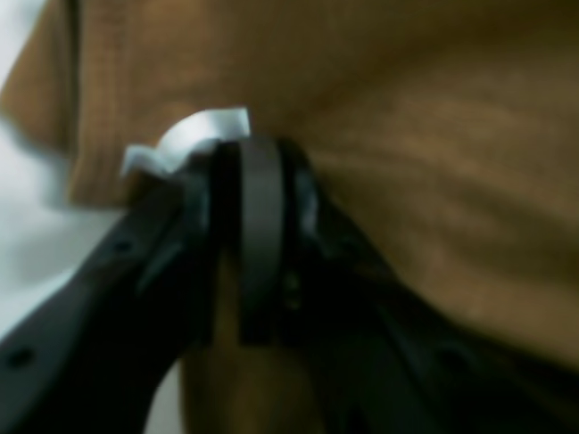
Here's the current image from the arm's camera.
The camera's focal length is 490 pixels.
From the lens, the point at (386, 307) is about 3 inches away.
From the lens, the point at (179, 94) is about 5 inches away.
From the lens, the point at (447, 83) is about 5 inches away.
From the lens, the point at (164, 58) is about 5 inches away.
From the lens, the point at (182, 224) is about 4 inches away.
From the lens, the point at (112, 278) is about 3 inches away.
